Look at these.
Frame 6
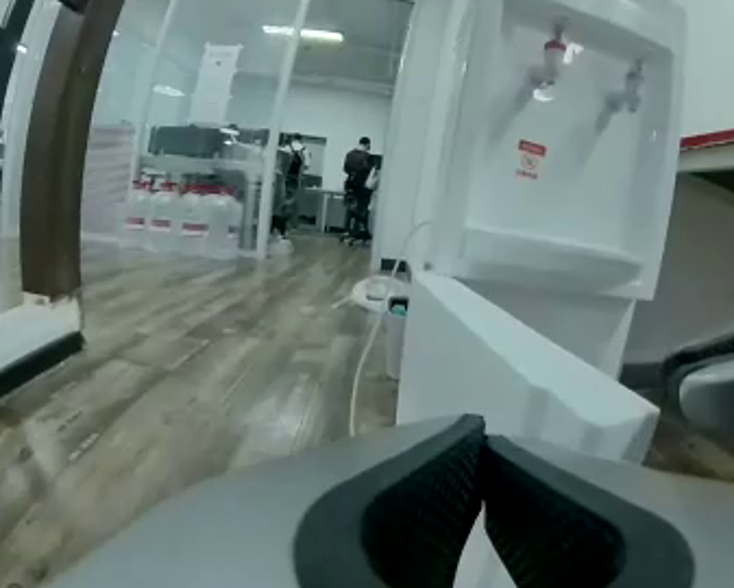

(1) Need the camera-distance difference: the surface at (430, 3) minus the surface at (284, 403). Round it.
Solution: roughly 5 ft
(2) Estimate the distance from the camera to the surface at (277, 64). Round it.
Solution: roughly 8 ft
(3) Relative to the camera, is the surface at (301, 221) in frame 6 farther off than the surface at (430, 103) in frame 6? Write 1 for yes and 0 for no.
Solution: 1
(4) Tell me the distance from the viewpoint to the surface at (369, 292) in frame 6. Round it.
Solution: roughly 6 ft
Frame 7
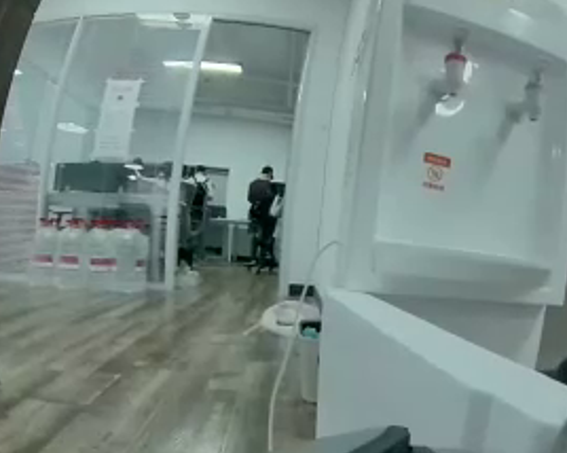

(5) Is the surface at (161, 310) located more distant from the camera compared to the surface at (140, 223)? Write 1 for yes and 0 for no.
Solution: 0
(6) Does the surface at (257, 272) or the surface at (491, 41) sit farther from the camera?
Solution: the surface at (257, 272)
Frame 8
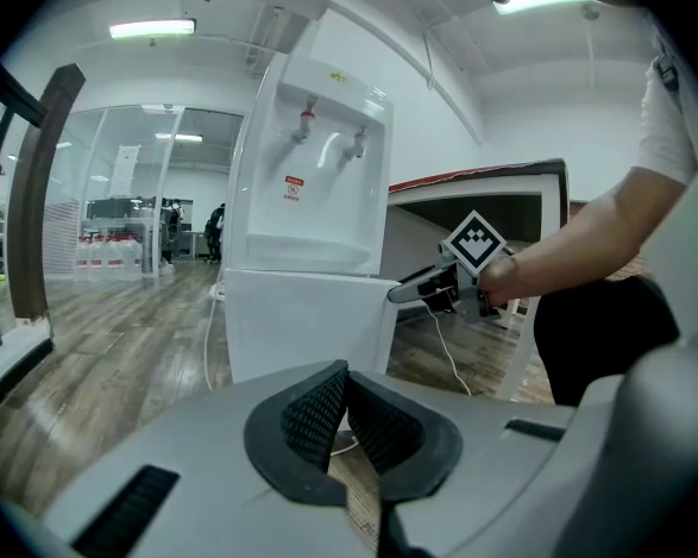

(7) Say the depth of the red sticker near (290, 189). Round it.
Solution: roughly 1 ft
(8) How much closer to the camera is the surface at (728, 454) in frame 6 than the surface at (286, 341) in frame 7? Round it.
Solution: 3 ft
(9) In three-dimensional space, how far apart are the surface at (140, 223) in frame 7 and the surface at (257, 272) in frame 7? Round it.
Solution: roughly 6 ft
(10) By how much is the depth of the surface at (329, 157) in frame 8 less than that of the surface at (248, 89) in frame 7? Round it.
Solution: 13 ft
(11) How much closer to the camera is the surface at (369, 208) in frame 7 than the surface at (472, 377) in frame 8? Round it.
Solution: 1 ft
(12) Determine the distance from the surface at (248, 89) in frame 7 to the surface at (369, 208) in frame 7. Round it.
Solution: roughly 15 ft
